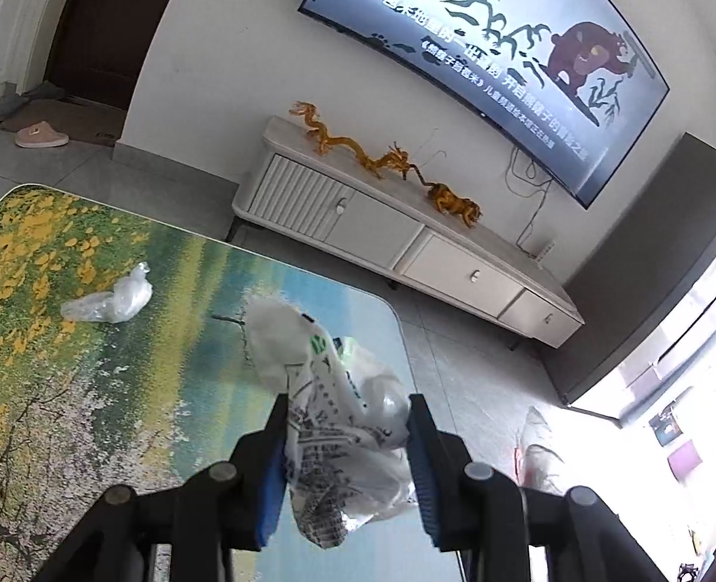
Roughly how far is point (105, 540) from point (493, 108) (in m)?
1.499

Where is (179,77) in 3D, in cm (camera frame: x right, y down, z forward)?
(-66.3, -81.2, 106.3)

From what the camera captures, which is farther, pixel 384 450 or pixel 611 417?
pixel 611 417

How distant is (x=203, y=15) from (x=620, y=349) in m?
2.376

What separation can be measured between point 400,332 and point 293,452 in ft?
1.362

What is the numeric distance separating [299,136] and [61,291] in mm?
1054

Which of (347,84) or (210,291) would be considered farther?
(347,84)

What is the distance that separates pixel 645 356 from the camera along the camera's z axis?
1507 mm

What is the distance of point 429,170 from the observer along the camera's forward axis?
141.5cm

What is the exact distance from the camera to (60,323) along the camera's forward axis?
0.242 meters

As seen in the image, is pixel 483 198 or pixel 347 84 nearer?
pixel 347 84

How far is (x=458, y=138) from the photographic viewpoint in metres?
1.342

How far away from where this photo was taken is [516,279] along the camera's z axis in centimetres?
148.7

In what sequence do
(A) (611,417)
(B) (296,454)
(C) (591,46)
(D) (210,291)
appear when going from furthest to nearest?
(A) (611,417) > (C) (591,46) > (D) (210,291) > (B) (296,454)

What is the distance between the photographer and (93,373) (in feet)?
0.768

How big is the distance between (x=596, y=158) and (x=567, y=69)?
1.519 feet

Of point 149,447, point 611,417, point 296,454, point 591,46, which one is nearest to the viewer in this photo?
point 296,454

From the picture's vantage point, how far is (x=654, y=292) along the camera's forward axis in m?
1.394

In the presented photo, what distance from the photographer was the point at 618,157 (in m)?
1.333

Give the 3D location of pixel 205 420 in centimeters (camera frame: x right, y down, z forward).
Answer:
(-12.7, 10.7, 26.6)

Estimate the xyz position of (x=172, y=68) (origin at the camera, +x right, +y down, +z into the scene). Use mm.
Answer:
(-688, -847, 1034)

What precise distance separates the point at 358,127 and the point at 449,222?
1.636 ft

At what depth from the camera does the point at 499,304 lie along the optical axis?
1.571 m
